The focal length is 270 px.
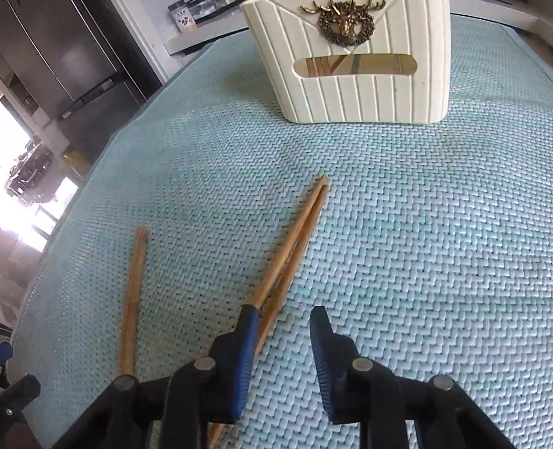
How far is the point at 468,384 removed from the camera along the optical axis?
0.302 ft

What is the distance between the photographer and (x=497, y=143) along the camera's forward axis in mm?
164

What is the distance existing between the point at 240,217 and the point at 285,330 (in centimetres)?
9.5

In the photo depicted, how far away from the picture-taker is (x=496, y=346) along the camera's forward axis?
3.79 inches

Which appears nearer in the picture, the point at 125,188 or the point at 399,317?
the point at 399,317

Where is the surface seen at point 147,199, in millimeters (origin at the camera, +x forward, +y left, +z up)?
(263, 136, 27)

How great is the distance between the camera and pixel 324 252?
0.534 ft

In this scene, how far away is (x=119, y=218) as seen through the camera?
0.863 feet

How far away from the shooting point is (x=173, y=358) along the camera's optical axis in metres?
0.152

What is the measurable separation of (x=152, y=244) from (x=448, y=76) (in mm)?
292

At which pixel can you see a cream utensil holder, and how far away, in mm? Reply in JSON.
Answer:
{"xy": [348, 56], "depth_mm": 170}

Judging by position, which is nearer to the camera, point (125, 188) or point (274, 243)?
point (274, 243)

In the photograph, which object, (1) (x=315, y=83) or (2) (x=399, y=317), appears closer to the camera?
(2) (x=399, y=317)

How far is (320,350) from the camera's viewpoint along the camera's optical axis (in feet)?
0.271

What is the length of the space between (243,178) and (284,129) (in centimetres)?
7.0

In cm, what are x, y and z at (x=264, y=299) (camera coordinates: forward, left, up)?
(15.5, 0.7, -4.5)

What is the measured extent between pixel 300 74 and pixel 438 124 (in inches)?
5.02

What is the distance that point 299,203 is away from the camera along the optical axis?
188 millimetres
